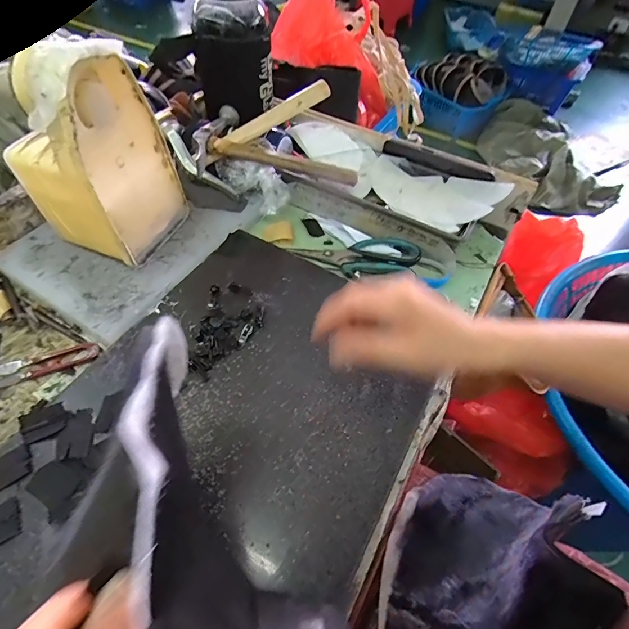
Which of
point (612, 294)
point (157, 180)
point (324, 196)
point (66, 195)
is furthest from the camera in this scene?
point (612, 294)

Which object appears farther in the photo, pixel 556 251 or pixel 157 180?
pixel 556 251

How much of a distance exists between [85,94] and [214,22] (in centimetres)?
23.8

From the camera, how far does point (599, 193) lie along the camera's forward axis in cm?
166.0

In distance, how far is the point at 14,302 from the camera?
432mm

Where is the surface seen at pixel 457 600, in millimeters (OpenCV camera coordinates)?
(122, 246, 326)

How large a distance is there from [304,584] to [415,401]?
180mm

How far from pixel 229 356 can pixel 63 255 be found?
24.7cm

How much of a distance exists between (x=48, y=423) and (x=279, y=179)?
1.250ft

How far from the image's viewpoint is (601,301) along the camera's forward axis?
59.5 cm

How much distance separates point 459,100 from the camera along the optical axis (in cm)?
189.6

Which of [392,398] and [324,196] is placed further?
[324,196]

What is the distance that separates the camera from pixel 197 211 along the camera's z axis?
507mm

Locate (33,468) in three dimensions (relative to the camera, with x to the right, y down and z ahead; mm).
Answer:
(-233, 128, 313)

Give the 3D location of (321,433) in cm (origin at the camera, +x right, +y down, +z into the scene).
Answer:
(0.6, 10.8, 34.4)

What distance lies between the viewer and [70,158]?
329 mm

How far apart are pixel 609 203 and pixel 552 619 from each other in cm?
190.7

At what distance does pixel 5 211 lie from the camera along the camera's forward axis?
441 mm

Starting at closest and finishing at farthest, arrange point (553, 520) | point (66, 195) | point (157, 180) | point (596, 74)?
point (553, 520), point (66, 195), point (157, 180), point (596, 74)

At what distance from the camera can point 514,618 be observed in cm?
28.3

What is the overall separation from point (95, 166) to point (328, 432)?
0.328m

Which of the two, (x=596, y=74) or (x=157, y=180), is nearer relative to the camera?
(x=157, y=180)

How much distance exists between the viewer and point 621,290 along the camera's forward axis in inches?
22.89
